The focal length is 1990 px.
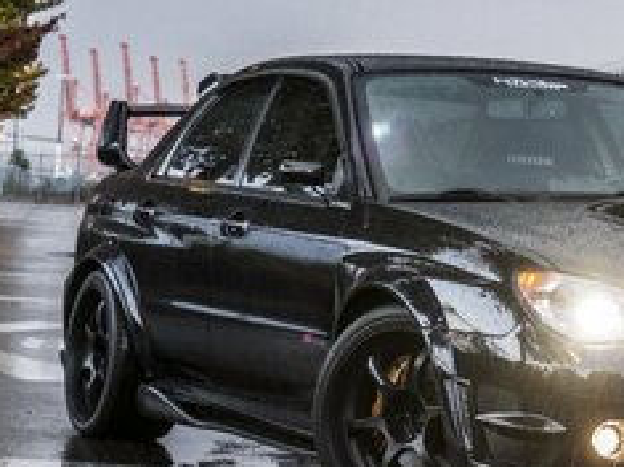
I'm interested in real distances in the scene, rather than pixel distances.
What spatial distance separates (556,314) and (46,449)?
2.89 meters

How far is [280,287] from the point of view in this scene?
7.05 m

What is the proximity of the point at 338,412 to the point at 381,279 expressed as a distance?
474 mm

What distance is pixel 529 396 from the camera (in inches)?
227

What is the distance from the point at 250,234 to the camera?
730cm

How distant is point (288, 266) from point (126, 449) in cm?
157

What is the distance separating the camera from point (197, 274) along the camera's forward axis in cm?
767

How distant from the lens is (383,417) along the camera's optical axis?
21.0 ft

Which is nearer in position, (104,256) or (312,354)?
(312,354)

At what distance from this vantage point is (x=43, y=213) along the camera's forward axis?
62032mm

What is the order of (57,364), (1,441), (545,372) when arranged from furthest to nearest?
1. (57,364)
2. (1,441)
3. (545,372)

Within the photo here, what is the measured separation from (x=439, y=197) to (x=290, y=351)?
30.2 inches

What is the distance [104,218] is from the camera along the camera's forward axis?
8.70 m

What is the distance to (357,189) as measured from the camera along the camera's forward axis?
6837 millimetres

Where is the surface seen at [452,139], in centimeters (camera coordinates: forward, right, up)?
(708, 50, 34)

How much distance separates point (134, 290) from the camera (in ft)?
27.0

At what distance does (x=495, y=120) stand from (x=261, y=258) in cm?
98

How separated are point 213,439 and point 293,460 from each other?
769 mm

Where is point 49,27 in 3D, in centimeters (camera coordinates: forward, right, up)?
(4286, -556, 437)

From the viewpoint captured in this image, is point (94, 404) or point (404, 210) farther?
point (94, 404)

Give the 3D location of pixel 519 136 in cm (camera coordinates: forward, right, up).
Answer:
(716, 75, 35)

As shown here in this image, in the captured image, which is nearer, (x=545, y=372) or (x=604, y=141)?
(x=545, y=372)

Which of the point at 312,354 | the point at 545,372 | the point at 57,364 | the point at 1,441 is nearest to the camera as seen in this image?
the point at 545,372
